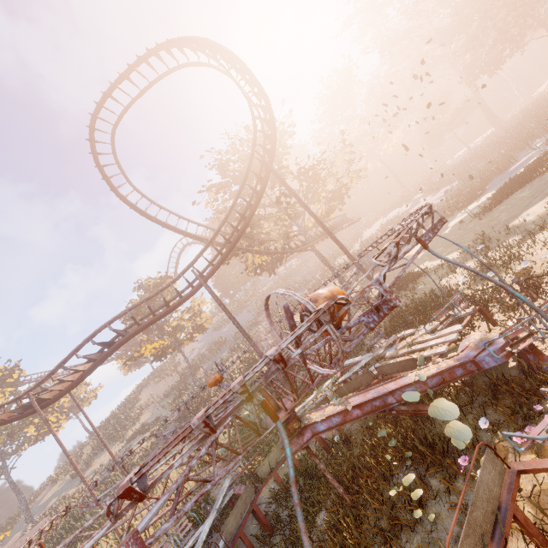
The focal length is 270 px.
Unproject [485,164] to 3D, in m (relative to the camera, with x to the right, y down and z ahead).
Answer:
(26.51, -13.66, 34.28)

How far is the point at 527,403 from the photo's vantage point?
16.5ft

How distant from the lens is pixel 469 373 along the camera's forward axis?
6.01m

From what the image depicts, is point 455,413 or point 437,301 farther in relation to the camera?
point 437,301

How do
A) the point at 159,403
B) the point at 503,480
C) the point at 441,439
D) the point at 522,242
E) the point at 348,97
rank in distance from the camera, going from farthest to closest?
the point at 348,97, the point at 159,403, the point at 522,242, the point at 441,439, the point at 503,480

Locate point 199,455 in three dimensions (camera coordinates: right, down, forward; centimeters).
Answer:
(-81, 197, 298)

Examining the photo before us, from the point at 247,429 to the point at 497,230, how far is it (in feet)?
61.7

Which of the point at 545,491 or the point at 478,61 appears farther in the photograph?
the point at 478,61

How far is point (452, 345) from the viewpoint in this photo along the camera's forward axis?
843 cm

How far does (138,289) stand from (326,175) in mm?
26258

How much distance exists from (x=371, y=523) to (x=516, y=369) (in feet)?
14.5

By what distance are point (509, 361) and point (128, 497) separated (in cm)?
784

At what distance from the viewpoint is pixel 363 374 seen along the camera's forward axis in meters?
8.77

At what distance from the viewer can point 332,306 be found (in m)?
1.93

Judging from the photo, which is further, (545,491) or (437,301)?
(437,301)

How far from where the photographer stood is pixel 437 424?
20.5 feet

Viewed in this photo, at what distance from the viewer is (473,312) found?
25.7 ft

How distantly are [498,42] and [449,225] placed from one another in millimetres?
35545

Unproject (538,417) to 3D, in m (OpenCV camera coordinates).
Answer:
(4.48, 2.43, 4.64)

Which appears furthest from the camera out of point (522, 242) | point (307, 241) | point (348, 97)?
point (348, 97)

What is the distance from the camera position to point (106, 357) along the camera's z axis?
14586 mm

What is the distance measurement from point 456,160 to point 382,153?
552 inches

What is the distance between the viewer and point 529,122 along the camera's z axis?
3612cm
